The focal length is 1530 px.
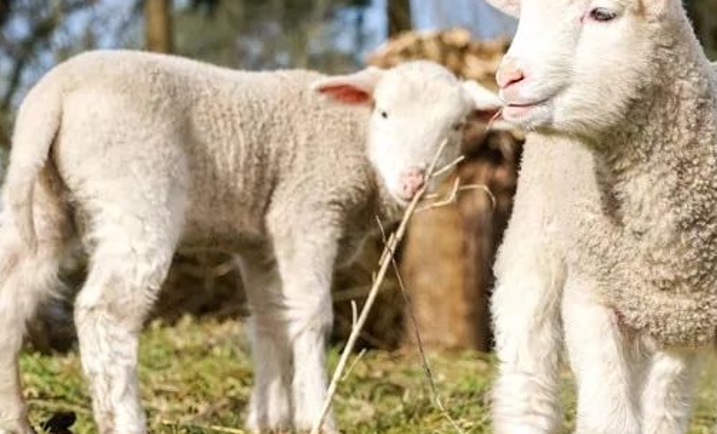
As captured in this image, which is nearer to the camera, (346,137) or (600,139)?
(600,139)

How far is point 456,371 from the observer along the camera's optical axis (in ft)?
24.9

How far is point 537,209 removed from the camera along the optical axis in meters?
4.16

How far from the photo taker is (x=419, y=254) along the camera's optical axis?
9500 mm

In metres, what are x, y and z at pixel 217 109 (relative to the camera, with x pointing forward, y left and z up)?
(5.95, 0.54, 0.41)

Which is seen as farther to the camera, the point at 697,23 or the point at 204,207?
the point at 697,23

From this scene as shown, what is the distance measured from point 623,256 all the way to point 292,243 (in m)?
2.50

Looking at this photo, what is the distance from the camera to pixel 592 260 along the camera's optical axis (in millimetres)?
3765

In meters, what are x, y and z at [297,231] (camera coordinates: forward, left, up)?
(6.05, 0.24, -0.06)

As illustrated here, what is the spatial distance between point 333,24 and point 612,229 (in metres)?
10.8

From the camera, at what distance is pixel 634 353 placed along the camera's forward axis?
3866mm

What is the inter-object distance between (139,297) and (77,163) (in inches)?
20.6

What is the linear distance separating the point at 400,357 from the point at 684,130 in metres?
5.03

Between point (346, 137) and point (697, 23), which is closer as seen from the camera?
point (346, 137)

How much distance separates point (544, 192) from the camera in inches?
163

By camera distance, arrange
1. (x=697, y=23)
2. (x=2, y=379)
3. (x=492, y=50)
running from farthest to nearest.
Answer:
1. (x=697, y=23)
2. (x=492, y=50)
3. (x=2, y=379)

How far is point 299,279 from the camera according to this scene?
5.99 metres

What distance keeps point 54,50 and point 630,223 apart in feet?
33.5

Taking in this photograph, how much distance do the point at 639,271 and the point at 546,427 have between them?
65 centimetres

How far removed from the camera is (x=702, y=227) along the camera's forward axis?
3655 mm

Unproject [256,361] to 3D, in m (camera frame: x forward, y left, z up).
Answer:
(6.22, 0.41, -0.59)

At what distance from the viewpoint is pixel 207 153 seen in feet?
19.2

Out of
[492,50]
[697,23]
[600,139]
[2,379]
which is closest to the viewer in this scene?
[600,139]
